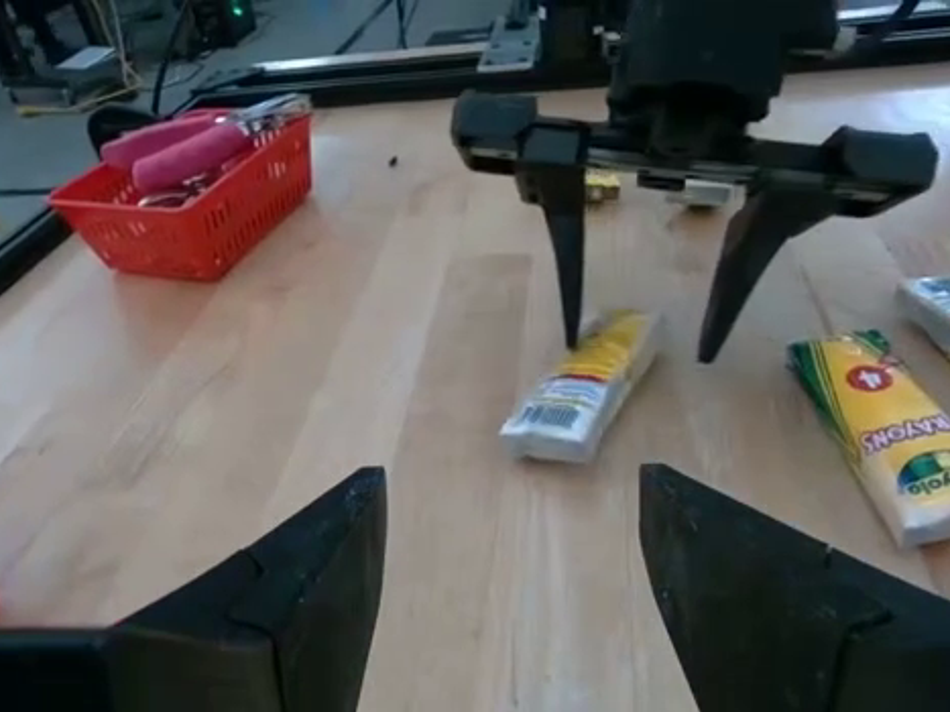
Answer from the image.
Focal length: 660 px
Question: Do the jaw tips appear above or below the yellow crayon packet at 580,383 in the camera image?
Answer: Below

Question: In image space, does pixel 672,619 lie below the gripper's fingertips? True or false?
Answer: True

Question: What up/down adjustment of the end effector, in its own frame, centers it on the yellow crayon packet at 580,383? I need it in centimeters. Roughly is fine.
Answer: 4 centimeters down

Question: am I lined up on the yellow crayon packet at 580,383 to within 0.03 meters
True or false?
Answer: False

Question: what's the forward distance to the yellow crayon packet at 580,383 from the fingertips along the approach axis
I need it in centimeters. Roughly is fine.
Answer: 15 centimeters

